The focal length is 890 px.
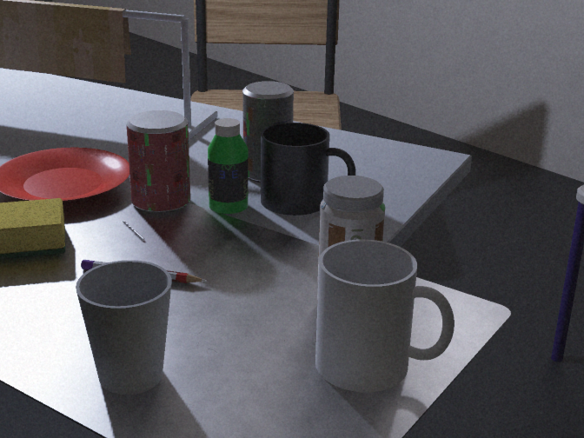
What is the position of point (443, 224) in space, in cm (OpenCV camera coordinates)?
(49.5, 1.8, 292.8)

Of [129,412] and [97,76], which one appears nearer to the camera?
[129,412]

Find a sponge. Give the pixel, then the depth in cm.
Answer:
(11, 229), 96.0 cm

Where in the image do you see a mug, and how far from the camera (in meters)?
[296,167], 1.064 meters

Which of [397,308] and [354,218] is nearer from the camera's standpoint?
[397,308]

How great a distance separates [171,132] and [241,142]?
0.084 meters

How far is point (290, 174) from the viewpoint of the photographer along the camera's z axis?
1068 millimetres

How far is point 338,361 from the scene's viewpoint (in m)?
0.767

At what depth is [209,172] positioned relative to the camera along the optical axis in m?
1.076

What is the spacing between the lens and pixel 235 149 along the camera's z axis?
3.464 feet

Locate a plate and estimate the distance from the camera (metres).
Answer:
(61,174), 1.177 metres

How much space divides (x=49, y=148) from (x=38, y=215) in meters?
0.312

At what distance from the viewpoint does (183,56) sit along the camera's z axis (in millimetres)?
1285

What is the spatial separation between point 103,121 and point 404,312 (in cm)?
77.8

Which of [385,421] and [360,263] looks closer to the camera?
[385,421]

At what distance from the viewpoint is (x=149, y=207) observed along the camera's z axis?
1.077 meters

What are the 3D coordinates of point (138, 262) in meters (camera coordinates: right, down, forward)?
(-0.135, 0.038, 0.777)

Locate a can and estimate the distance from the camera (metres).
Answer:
(159, 161), 1.050 metres

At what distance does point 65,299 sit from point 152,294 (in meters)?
0.160

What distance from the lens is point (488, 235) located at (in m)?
2.861

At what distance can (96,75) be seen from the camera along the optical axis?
4.389 feet
